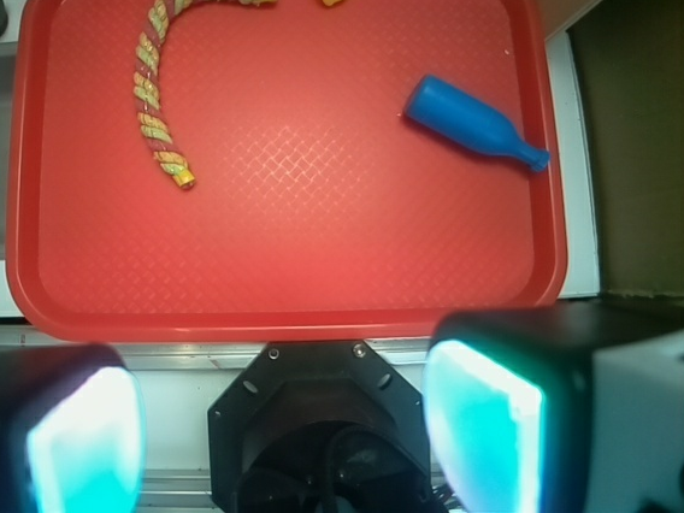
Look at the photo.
Which half of the photo would you search to find the bottle near (473, 123), right or left?
right
Suppose the bottle near (473, 123) gets flicked horizontally so it crosses the whole picture before leaving. Does it go left or right?
left
